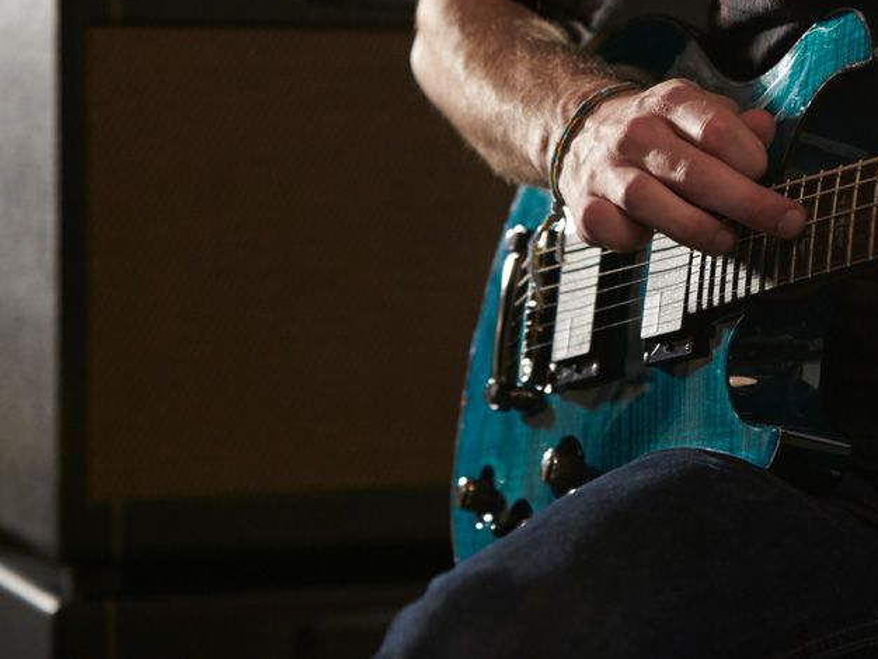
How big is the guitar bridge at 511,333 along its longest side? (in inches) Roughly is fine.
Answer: 4 inches
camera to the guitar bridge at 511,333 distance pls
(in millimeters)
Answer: 1572 millimeters
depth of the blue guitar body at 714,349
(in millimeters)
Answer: 1378 millimeters
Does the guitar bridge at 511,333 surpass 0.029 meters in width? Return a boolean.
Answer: false
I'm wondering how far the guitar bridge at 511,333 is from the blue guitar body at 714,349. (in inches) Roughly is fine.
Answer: 9 inches
